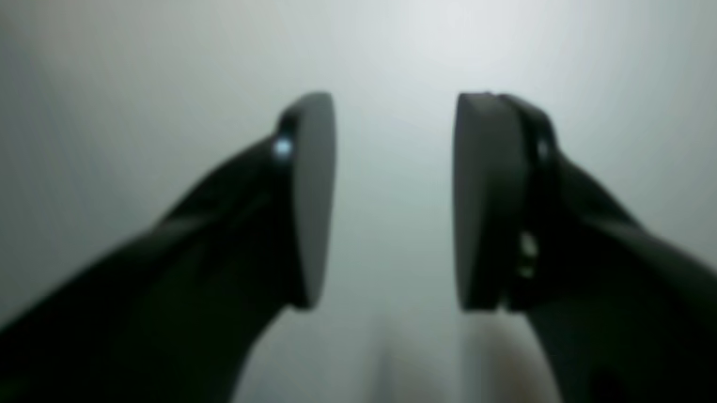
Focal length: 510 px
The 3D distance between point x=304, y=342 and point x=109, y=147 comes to 15.0 centimetres.
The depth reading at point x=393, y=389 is 21.6 centimetres.
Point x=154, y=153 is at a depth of 27.1 centimetres.
